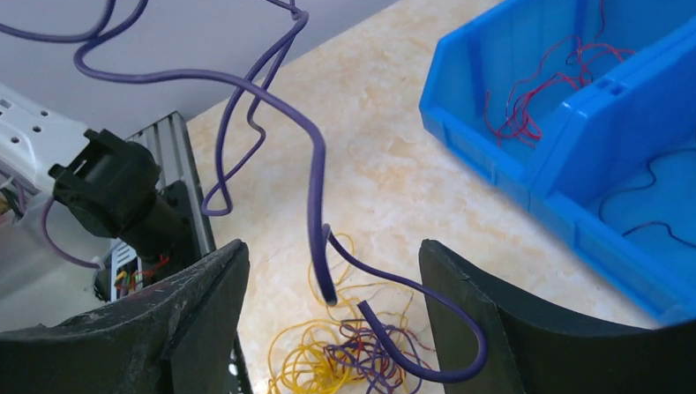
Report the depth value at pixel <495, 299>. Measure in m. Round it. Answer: The camera is 0.09 metres from pixel <495, 299>.
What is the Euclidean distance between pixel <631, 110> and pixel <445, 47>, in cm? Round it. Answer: Approximately 16 centimetres.
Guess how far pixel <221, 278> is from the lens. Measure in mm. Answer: The camera is 115 millimetres from pixel <221, 278>.
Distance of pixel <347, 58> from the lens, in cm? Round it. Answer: Pixel <347, 58> sits about 61 centimetres away.
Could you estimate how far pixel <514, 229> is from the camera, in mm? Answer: Close to 335 millimetres.
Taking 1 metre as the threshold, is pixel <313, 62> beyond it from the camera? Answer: Nope.
